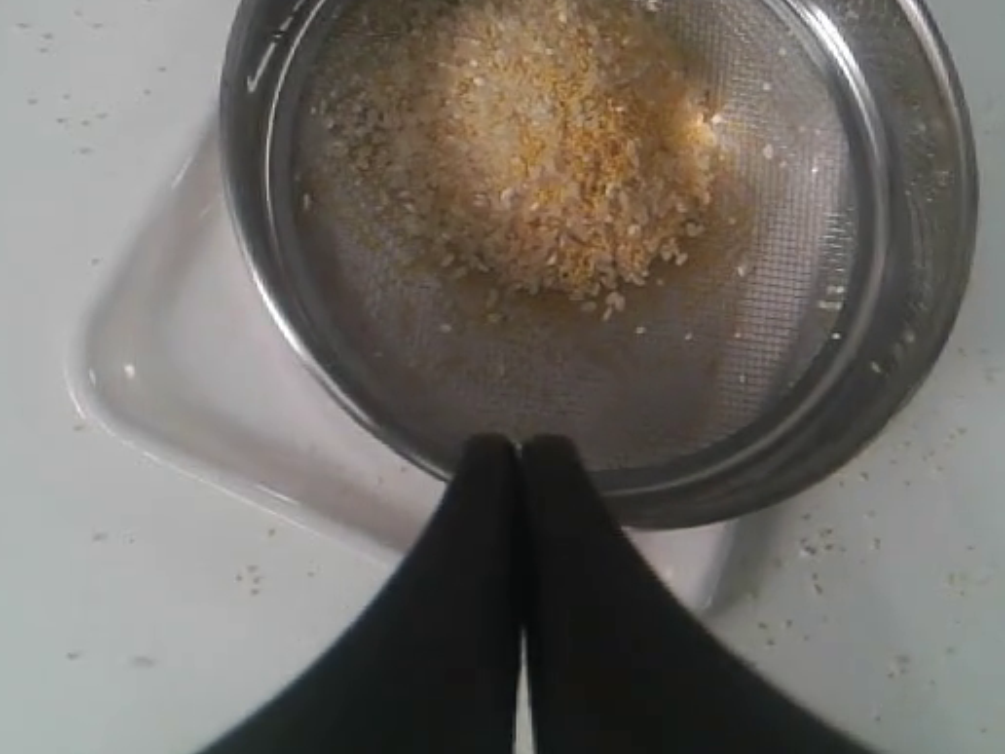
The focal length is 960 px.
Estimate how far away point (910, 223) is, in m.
0.300
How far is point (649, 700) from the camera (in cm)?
6.5
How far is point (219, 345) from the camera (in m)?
0.275
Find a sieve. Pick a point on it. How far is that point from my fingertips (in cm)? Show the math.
Where the fingertips would meet: pixel (516, 506), depth ~ 12.0 cm
Sieve: pixel (743, 377), depth ~ 29.8 cm
Forward = object depth - fingertip depth = 29.8 - 12.0 = 17.8 cm
Right of the fingertips ~ 7.3 cm
Down from the fingertips ~ 0.7 cm
Distance = sqrt(forward**2 + right**2 + down**2) = sqrt(17.8**2 + 7.3**2 + 0.7**2) = 19.3 cm
